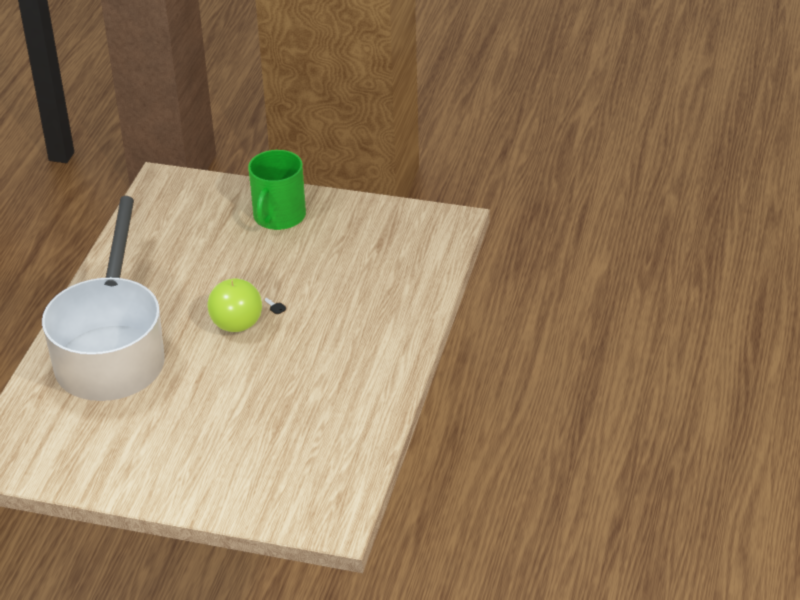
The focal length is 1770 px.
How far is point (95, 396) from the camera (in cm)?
258.1
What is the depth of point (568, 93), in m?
4.772
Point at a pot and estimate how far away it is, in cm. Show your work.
Location: (106, 328)
Edge pixels: (43, 315), (149, 290)
Apparent size = √((149 − 43)² + (315 − 290)²) = 109 px
Actual size ≈ 15.9 cm
Distance = focal length × actual size ÷ apparent size = 1770 × 15.9 ÷ 109 = 258.2 cm
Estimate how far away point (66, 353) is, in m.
2.537
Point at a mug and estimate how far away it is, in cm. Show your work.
Location: (277, 189)
Edge pixels: (274, 150), (280, 229)
Apparent size = √((280 − 274)² + (229 − 150)²) = 79 px
Actual size ≈ 13.2 cm
Distance = focal length × actual size ÷ apparent size = 1770 × 13.2 ÷ 79 = 295.7 cm
